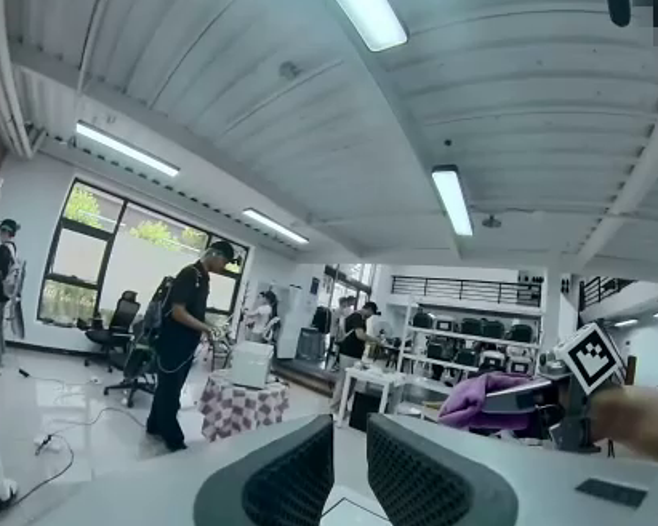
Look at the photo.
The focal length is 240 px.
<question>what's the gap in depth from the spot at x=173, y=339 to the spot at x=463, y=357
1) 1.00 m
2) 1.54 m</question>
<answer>2</answer>
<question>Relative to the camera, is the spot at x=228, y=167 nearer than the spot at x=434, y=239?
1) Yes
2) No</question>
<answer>1</answer>
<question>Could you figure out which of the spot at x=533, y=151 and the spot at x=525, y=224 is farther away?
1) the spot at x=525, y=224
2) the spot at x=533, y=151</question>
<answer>1</answer>
